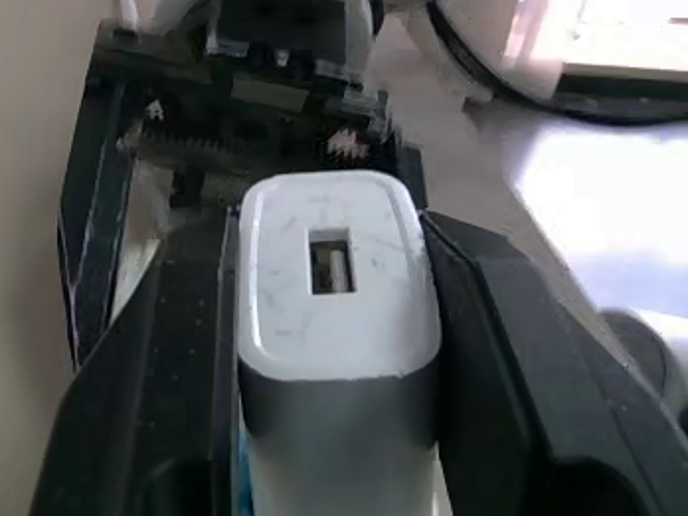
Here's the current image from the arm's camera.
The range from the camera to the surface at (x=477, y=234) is 9.3 cm.
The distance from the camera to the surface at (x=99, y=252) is 16.2 cm.
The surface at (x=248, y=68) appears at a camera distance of 18.0 cm.
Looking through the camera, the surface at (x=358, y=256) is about 9.3 cm away.
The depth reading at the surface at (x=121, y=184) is 17.1 cm.
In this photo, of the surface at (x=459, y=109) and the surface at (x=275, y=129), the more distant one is the surface at (x=459, y=109).
